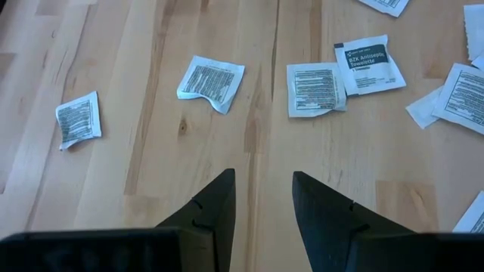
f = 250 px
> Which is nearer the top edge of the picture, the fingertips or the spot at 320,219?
the fingertips
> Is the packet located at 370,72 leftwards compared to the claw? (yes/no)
no
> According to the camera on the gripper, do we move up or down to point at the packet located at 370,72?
up
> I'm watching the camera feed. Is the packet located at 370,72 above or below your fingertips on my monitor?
above
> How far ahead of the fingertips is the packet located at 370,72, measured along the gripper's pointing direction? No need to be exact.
0.13 meters
